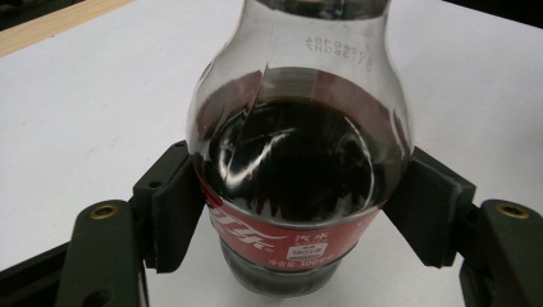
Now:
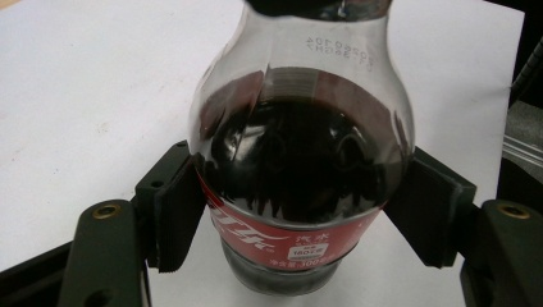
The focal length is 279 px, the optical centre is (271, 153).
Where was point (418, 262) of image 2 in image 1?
hidden
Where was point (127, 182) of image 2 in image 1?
hidden
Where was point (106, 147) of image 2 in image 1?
hidden
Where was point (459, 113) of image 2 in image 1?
[536, 147]
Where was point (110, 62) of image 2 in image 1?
[195, 67]
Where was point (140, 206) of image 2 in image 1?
on the gripper
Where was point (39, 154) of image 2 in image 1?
[134, 144]
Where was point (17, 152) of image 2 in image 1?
[116, 141]
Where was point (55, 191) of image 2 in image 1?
hidden
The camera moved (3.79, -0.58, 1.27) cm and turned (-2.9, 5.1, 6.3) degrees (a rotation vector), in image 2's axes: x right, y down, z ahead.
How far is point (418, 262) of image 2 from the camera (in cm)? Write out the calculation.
In image 1: hidden, so can't triangulate
Depth by eye ≈ 16.9 cm
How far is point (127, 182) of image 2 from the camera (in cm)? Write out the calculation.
In image 1: hidden, so can't triangulate
Depth by eye ≈ 19.2 cm
